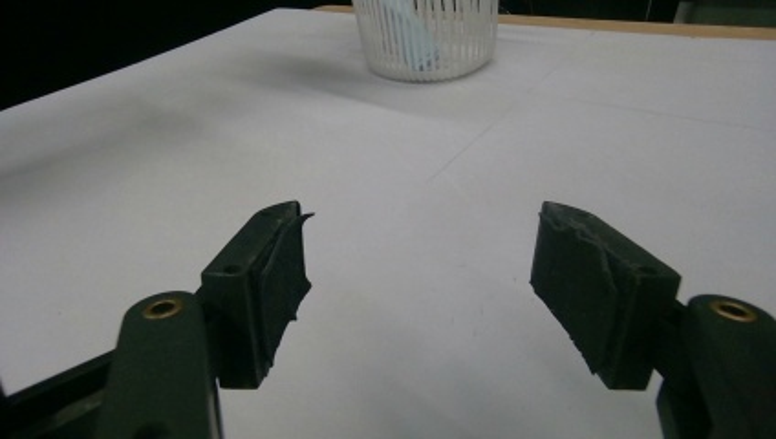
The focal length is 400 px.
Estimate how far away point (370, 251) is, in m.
0.200
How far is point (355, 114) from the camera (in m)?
0.319
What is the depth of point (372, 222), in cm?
21.7
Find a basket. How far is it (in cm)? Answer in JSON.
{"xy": [425, 35], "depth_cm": 31.6}
